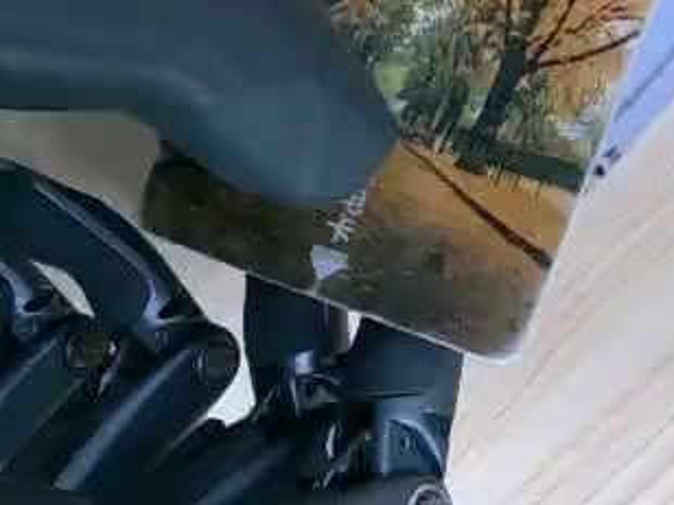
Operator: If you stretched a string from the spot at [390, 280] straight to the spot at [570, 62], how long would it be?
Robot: 3.6 centimeters
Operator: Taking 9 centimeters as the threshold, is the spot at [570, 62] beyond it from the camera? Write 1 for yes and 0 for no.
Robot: 1
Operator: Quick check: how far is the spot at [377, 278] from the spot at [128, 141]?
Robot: 7.5 centimeters
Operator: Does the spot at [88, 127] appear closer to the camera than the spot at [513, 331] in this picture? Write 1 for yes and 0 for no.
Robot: 0
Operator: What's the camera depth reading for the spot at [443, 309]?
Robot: 12.6 centimeters
